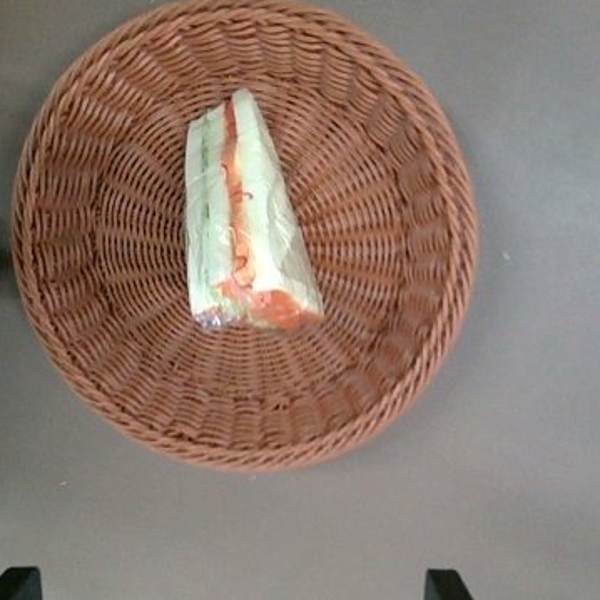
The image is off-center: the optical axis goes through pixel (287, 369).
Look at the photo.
Estimate where the sandwich is relative to the camera in 3D, returning x, y, z in m with axes x right, y down, z forward.

(-0.024, -0.081, 0.352)

